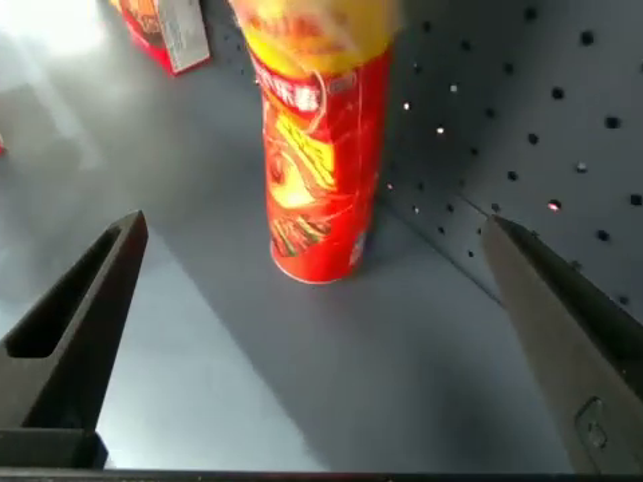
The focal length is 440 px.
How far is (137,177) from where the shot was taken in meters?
0.363

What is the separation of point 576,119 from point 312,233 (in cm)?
14.0

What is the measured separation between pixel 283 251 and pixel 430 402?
13.1cm

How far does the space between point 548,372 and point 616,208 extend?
0.463 feet

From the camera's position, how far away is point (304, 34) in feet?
0.521

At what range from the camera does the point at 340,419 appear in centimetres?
26.2

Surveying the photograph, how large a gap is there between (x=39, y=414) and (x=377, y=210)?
30.0 centimetres

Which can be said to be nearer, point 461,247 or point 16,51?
point 461,247

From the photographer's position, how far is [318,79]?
17.4 cm

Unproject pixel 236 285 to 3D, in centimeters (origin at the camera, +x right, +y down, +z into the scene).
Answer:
(-6.1, 3.2, 30.8)

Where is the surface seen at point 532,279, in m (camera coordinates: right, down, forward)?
(0.047, 0.009, 0.101)

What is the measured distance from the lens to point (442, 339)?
29.2cm

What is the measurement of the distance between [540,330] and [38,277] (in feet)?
1.081

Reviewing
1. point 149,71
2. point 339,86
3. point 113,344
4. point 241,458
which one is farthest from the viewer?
point 149,71

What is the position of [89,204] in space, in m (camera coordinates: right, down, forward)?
(-0.192, -0.030, 0.346)

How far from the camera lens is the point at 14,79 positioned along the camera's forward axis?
437mm

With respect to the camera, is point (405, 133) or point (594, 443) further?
point (405, 133)

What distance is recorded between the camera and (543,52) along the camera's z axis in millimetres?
187

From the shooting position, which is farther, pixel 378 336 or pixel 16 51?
pixel 16 51

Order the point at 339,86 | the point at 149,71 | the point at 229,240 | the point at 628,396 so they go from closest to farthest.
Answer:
1. the point at 628,396
2. the point at 339,86
3. the point at 229,240
4. the point at 149,71

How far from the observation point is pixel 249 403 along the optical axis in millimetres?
264

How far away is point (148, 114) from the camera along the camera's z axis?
40.9 centimetres

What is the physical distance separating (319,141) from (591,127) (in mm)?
113
